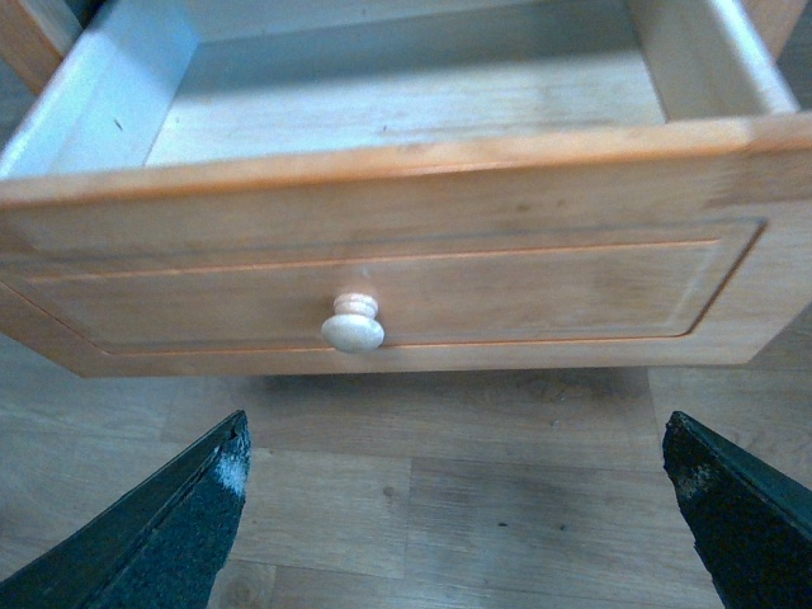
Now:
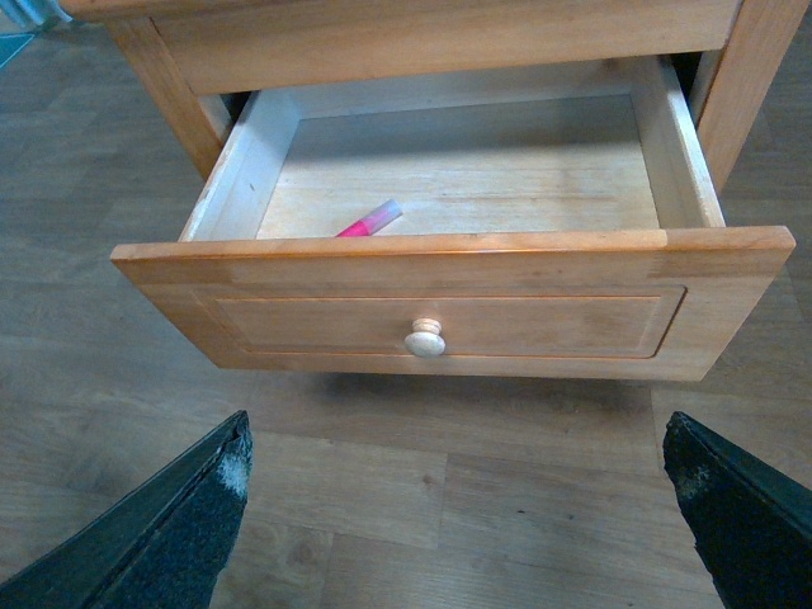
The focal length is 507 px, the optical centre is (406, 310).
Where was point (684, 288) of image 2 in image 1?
[760, 224]
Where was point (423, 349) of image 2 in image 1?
[348, 341]
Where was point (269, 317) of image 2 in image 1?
[118, 304]
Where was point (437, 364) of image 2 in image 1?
[379, 359]
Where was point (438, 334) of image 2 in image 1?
[373, 316]
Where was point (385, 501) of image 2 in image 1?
[338, 521]
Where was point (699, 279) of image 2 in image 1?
[791, 206]
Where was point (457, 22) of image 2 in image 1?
out of view
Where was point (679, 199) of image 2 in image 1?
[715, 106]
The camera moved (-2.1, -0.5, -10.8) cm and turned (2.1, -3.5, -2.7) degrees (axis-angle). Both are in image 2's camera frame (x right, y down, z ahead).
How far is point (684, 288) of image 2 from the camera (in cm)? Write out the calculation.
Same point in image 1: (760, 224)
Lens distortion: small
Corrected for the turn = (760, 224) rotated by (-2.1, 3.5, 2.7) degrees = (810, 258)
Shift in x = 810 − 684 = 126 px
Pixels from centre = 810 − 406 = 404 px
Depth = (focal length × move right − pixels from centre × move ahead) ÷ shift = (507 × (-2.1) − 404 × (-10.8)) ÷ 126 = (-1064.7 − (-4363.2)) ÷ 126 = 3298.5 ÷ 126 = 26.2 cm
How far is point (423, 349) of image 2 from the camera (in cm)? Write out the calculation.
Same point in image 1: (348, 341)
Lens distortion: small
Corrected for the turn = (348, 341) rotated by (-2.1, 3.5, 2.7) degrees = (377, 357)
Shift in x = 377 − 423 = -46 px
Pixels from centre = 377 − 406 = -29 px
Depth = (focal length × move right − pixels from centre × move ahead) ÷ shift = (507 × (-2.1) − (-29) × (-10.8)) ÷ (-46) = (-1064.7 − 313.2) ÷ (-46) = -1377.9 ÷ (-46) = 30.0 cm
